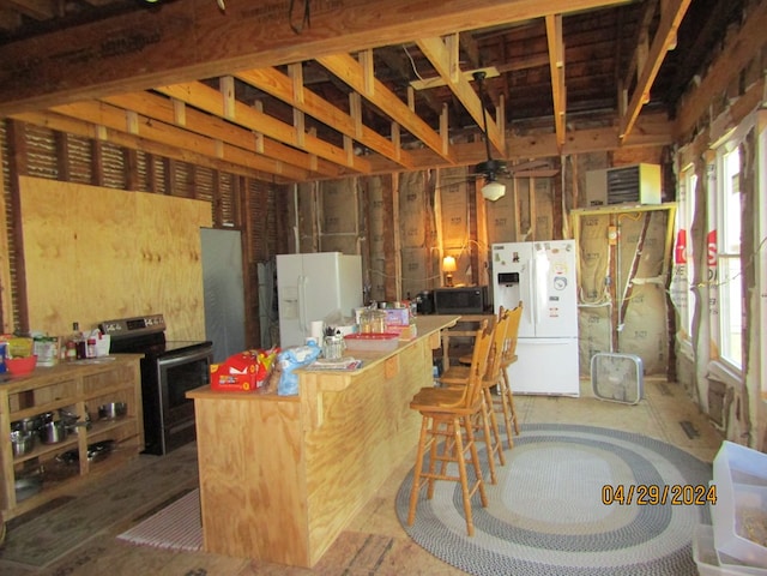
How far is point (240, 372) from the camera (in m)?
2.703
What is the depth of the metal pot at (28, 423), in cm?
348.6
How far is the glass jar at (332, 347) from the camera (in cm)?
271.4
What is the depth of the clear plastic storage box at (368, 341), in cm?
302.1
